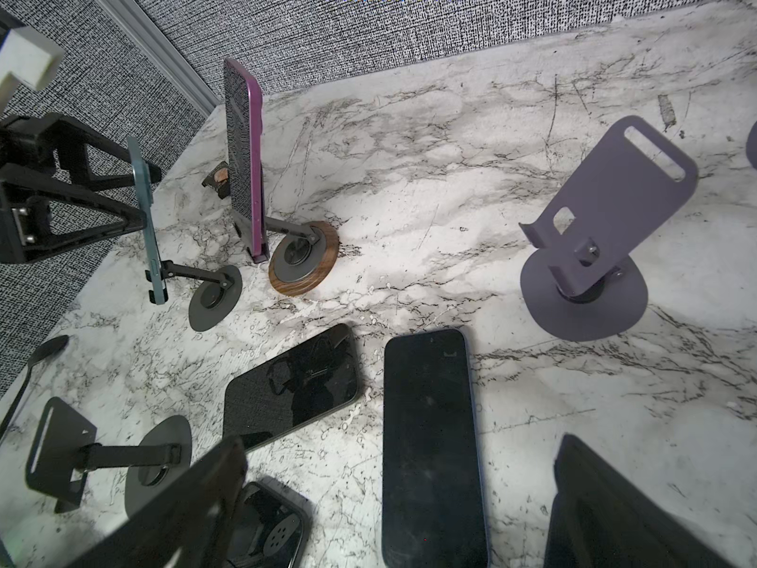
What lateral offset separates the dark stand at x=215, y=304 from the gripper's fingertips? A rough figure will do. That's 0.25 meters to the left.
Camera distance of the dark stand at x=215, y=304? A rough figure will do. Looks like 0.41 meters.
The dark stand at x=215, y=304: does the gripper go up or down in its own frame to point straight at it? It's down in the gripper's frame.
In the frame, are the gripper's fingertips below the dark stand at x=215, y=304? Yes.
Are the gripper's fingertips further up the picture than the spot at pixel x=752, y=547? Yes.
